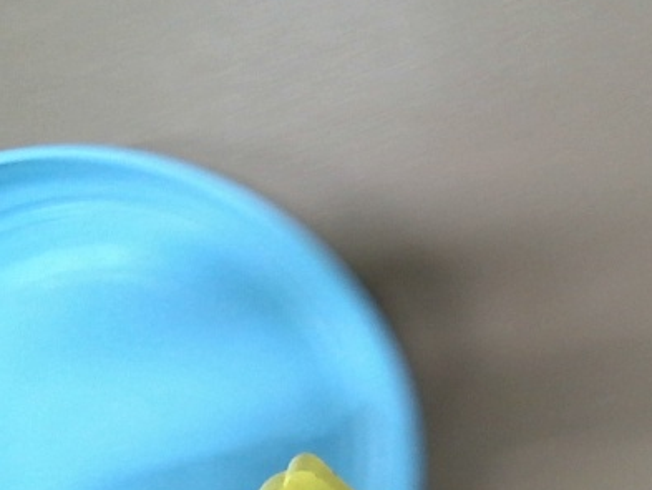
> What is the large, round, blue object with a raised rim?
A plate or shallow dish
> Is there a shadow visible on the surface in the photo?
Yes, there is.
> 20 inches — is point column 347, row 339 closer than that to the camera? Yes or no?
Yes
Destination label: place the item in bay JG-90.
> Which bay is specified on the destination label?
The label specifies bay JG-90.
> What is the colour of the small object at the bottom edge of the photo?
Yellow
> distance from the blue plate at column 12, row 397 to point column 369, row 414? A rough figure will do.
5 inches
